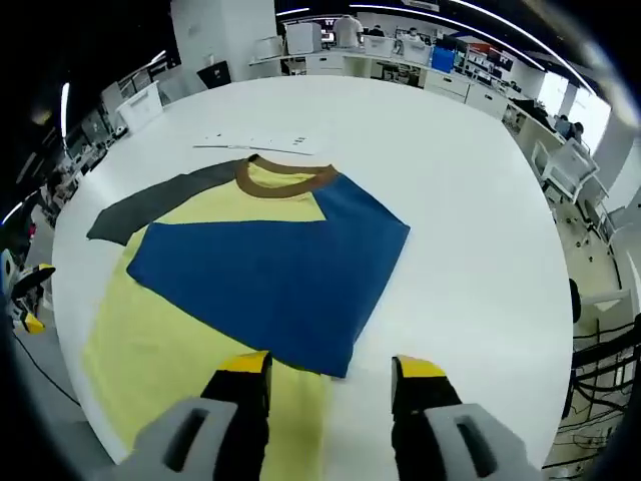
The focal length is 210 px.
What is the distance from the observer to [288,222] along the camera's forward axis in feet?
0.697

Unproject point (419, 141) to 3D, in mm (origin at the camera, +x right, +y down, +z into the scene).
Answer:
(159, -204, 307)

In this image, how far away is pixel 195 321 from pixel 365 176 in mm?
253

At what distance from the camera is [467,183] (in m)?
0.252

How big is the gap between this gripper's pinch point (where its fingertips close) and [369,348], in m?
0.037

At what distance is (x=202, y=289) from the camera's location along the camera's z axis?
0.582 feet

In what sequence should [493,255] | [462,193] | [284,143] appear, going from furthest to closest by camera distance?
[284,143] → [462,193] → [493,255]

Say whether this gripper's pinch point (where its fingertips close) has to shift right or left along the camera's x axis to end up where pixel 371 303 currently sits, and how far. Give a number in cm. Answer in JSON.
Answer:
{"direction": "right", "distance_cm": 2.3}

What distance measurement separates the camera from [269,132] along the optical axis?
332mm

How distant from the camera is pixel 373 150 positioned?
28.6 centimetres

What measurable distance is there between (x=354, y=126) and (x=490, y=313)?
35.9cm

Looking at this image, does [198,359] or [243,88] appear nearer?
[198,359]

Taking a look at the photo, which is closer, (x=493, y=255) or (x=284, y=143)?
(x=493, y=255)

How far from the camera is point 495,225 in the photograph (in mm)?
213

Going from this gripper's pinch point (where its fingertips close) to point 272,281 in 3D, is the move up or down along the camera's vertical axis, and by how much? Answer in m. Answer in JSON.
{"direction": "up", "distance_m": 0.035}

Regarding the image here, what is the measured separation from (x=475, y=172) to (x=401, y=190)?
0.550 ft

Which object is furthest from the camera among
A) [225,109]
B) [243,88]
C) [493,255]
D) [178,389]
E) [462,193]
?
[243,88]

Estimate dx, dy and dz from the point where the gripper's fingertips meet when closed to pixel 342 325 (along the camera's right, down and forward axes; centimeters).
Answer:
(-0.1, -0.4, 2.7)

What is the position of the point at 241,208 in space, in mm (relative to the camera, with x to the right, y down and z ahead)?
(-101, -57, 228)

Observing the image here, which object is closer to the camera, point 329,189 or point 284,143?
point 329,189

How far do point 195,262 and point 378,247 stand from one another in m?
0.187

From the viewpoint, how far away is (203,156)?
1.023 feet

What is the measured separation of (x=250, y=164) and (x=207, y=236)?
0.131 m

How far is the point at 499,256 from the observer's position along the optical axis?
191 mm

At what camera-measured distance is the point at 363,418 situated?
0.125 m

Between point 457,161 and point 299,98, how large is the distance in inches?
16.47

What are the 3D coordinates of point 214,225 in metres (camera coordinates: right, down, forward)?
(-0.130, -0.036, 0.216)
